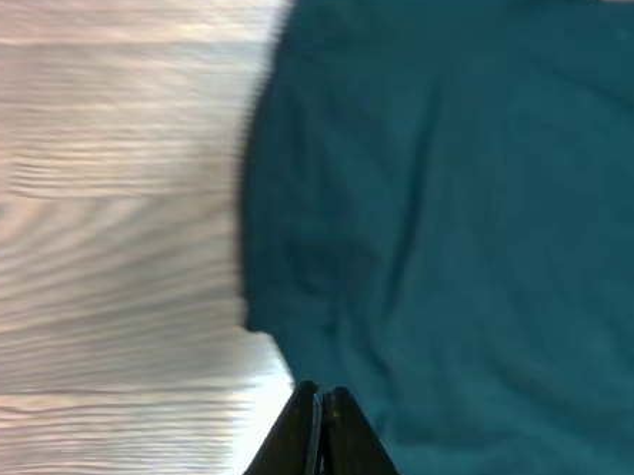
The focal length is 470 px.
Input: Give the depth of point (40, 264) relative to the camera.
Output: 11.3 in.
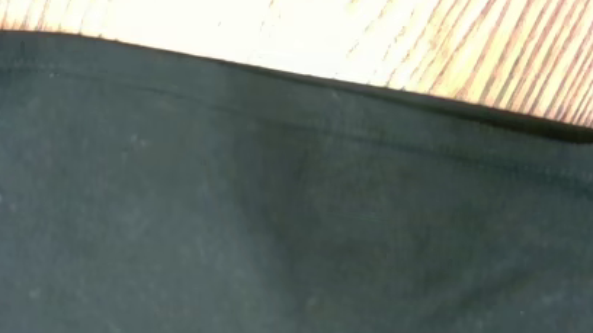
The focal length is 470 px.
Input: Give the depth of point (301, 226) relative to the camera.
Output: 8.0 in.
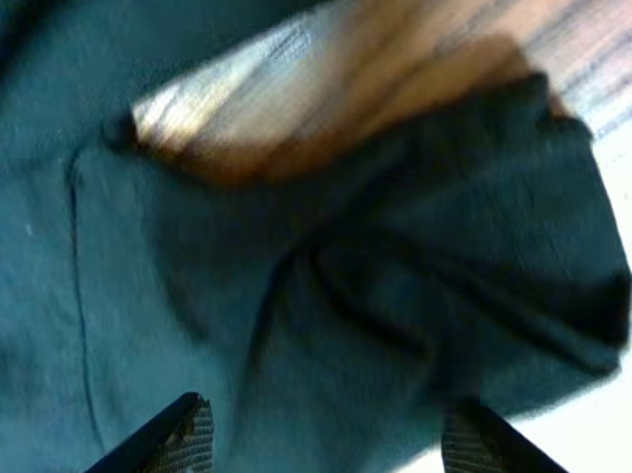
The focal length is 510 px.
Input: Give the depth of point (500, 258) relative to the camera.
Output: 3.9 in.
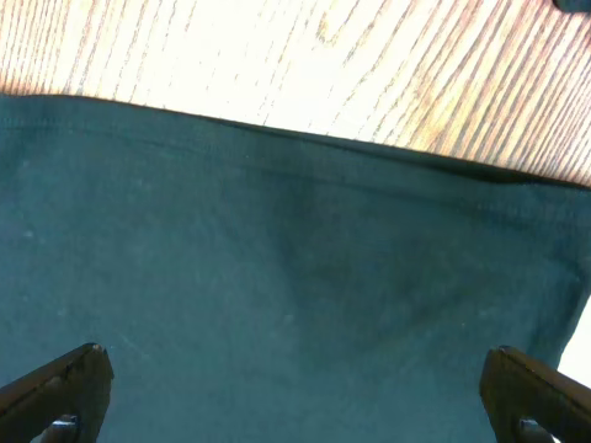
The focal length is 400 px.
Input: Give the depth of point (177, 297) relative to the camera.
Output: 8.8 in.
